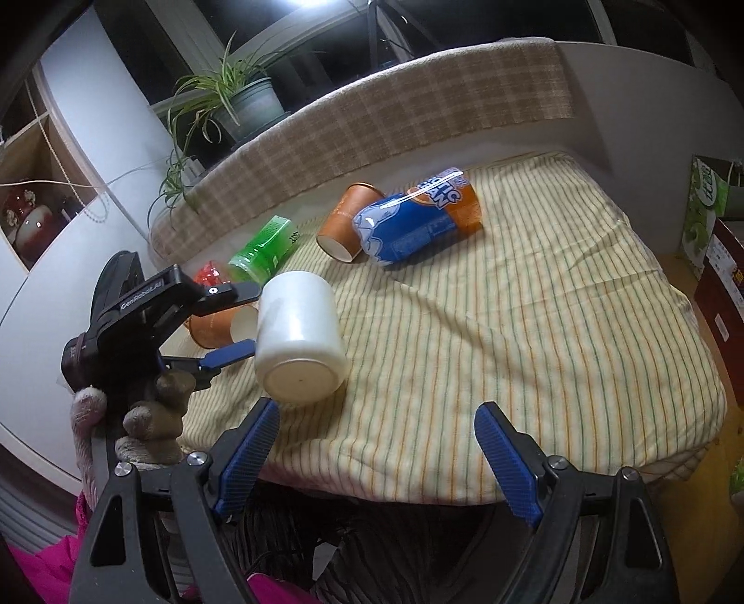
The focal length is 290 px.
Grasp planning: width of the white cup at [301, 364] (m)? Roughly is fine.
The white cup at [301, 364]: about 0.06 meters.
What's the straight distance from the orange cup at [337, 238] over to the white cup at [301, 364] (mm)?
Roughly 176 millimeters in a straight line.
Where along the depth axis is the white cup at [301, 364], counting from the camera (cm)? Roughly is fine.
It's 19 centimeters away.
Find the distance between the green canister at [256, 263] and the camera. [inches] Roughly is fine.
Its depth is about 15 inches.
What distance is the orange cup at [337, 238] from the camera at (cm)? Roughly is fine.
It's about 31 centimeters away.
